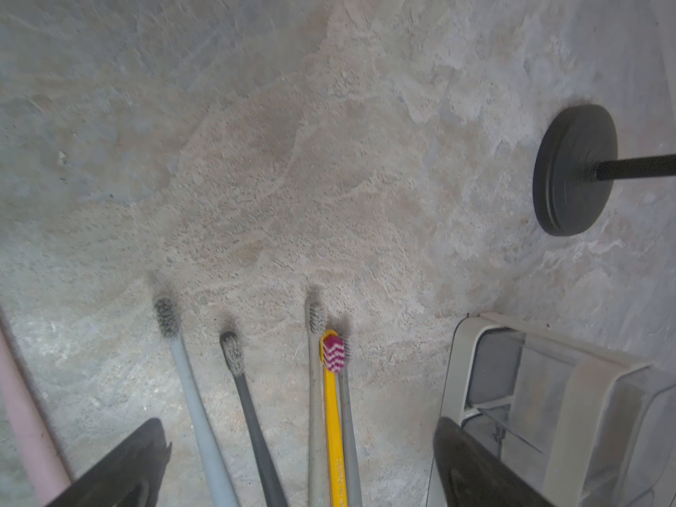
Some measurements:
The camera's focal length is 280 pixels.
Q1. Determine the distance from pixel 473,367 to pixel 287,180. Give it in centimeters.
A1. 21 cm

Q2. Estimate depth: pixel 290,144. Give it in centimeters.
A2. 16 cm

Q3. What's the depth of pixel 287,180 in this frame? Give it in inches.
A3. 6 in

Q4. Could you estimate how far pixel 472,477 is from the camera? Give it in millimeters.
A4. 76 mm

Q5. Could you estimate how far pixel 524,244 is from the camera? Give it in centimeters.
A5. 30 cm

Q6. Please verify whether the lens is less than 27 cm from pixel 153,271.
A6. yes

